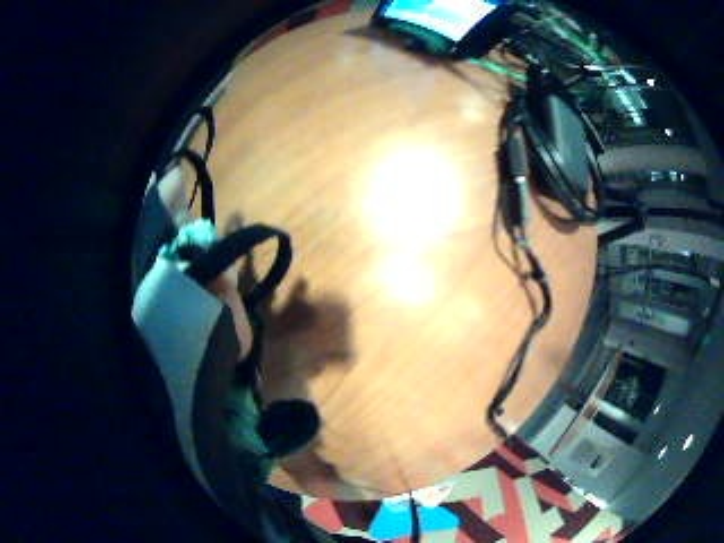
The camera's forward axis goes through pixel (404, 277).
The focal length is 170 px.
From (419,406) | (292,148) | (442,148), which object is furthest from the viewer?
(419,406)

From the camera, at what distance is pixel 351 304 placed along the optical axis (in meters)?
0.095

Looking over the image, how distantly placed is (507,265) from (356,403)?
0.152m

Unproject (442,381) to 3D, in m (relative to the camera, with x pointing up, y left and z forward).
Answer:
(-0.080, -0.029, 0.118)

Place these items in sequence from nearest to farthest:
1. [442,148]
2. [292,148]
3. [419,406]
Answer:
[292,148] → [442,148] → [419,406]

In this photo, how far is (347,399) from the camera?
103 millimetres

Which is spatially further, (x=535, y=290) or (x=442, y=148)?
(x=535, y=290)

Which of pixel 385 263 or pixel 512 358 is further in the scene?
pixel 512 358

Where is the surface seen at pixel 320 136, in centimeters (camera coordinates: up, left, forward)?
(8.5, 5.1, 7.7)

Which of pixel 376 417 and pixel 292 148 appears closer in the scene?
pixel 292 148

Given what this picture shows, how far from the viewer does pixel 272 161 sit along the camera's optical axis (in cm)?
7.2

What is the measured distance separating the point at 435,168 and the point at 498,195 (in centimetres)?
5.2

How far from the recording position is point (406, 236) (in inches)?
3.81

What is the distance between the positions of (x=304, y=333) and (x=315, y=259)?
0.150 feet

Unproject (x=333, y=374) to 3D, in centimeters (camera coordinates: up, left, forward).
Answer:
(-6.4, 4.7, 9.8)

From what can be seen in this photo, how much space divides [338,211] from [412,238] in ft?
0.147

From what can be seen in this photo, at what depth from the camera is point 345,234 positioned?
89mm

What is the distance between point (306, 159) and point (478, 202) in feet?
0.366

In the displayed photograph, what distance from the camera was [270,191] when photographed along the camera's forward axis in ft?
0.245

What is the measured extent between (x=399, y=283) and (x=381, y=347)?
0.137ft

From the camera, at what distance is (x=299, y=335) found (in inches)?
3.56

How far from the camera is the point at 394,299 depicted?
0.100 meters

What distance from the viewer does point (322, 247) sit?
87mm
